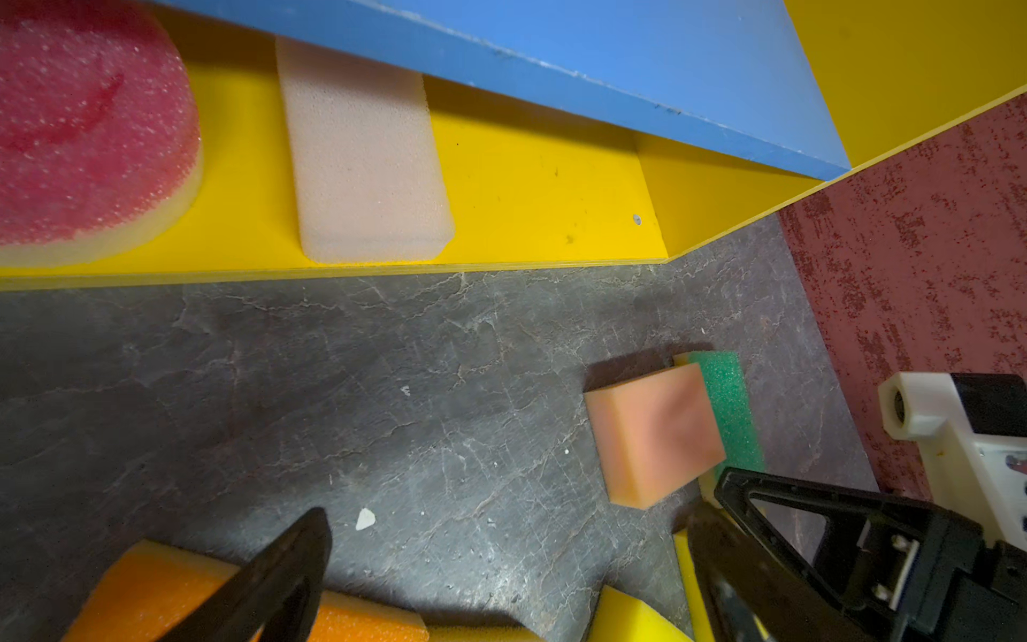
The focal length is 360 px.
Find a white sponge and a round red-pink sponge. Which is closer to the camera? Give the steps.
White sponge: at (372, 201), depth ~ 17.3 cm
Round red-pink sponge: at (101, 152), depth ~ 11.8 cm
Comparison: 11.8 < 17.3
Closer to the camera: round red-pink sponge
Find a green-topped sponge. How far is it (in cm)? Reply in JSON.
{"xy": [718, 364], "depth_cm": 31.8}
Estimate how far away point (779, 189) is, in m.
0.26
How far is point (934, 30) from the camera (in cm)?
19.6
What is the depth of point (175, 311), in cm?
15.7
